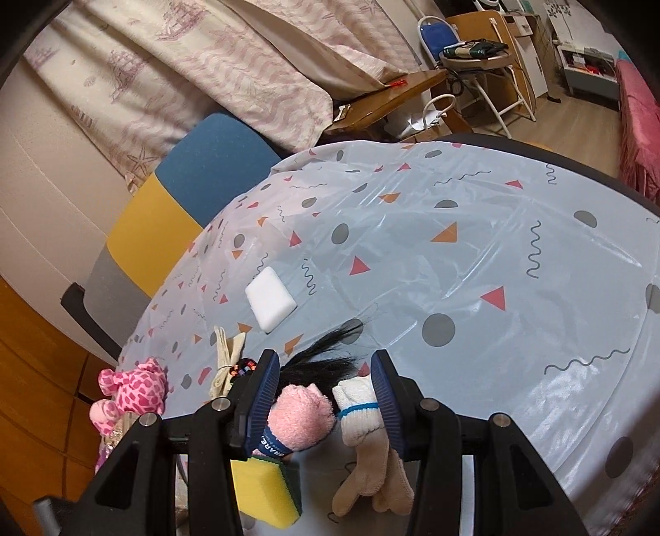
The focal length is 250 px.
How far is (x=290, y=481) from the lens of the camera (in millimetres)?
195

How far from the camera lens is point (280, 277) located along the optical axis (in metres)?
0.39

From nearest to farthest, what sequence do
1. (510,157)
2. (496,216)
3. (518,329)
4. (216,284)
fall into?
(518,329)
(496,216)
(510,157)
(216,284)

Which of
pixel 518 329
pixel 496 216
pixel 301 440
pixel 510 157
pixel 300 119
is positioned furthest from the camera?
pixel 300 119

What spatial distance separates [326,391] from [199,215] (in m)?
0.83

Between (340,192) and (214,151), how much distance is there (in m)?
0.61

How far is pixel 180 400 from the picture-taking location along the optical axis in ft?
1.23

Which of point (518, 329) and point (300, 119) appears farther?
point (300, 119)

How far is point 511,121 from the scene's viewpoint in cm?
100.5

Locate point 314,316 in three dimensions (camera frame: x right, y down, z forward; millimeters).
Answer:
(-12, 35, 311)

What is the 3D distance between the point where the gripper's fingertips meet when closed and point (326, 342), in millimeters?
146

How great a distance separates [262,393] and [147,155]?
1.18m

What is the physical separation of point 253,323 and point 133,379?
277 millimetres

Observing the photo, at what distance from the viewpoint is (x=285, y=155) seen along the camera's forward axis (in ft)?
2.78

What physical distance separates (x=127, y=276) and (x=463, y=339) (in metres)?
1.13

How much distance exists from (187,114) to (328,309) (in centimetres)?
102.0

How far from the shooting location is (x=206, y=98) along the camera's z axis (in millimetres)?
715

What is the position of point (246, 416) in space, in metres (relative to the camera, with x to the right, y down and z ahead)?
(-0.025, 0.042, 0.072)

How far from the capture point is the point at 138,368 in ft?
1.29

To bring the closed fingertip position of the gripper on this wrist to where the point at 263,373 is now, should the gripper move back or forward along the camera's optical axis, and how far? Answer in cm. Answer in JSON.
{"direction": "back", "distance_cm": 3.2}

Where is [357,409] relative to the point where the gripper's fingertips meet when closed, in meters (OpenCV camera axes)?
(0.023, 0.050, 0.037)

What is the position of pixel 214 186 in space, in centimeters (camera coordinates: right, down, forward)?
(-39.1, -36.2, 79.1)

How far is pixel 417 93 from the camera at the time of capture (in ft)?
2.04

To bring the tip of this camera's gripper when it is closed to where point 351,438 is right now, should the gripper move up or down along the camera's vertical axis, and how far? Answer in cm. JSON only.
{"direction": "down", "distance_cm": 7.2}

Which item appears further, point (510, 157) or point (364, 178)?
point (364, 178)

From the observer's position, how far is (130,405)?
332 millimetres

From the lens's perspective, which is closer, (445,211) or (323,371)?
(323,371)
